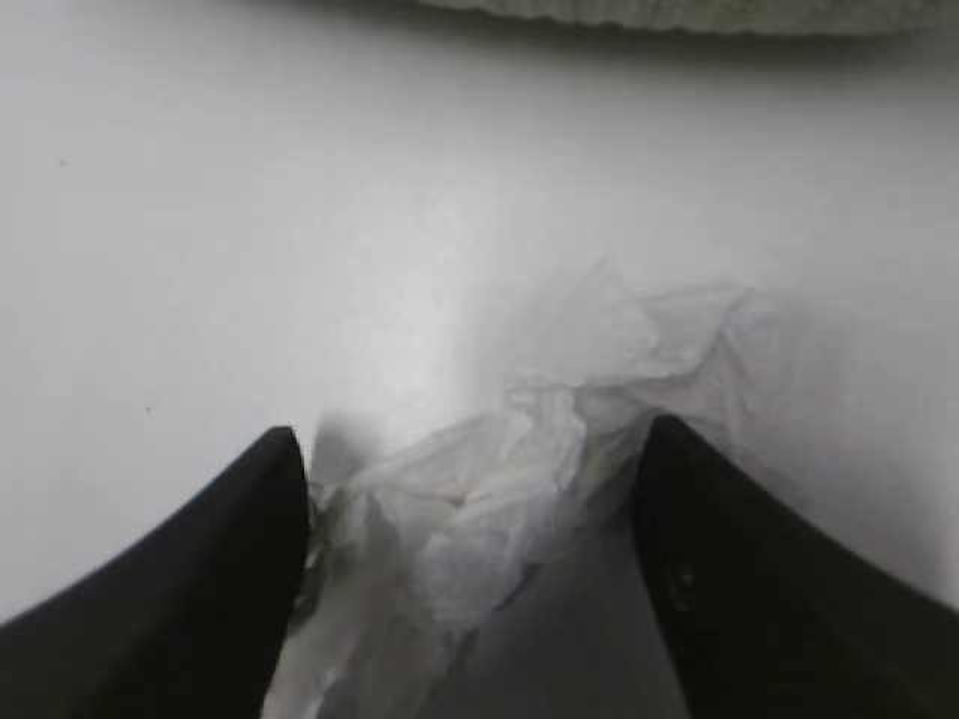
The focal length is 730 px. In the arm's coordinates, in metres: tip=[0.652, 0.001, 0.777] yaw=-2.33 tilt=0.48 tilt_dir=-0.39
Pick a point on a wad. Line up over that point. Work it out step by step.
Wad: pixel (510, 481)
Where the gripper would land: (475, 486)
Error right in the picture: about 0.006 m
Error up in the picture: about 0.002 m
Picture right, in the arm's axes = (cos(yaw), sin(yaw)) = (cos(-2.33), sin(-2.33)) = (-0.688, -0.725)
Picture up, in the arm's axes = (-sin(yaw), cos(yaw)) = (0.725, -0.688)
Move = error right * picture right + error up * picture up = 0.006 * (-0.688, -0.725) + 0.002 * (0.725, -0.688) = (-0.003, -0.006) m
New position = tip + move = (0.652, 0.001) + (-0.003, -0.006) = (0.649, -0.005) m
Length of the move = sqrt((-0.003)^2 + (-0.006)^2) = 0.007 m
Lined up before moving (within 0.02 m)? 0.007 < 0.02, so yes
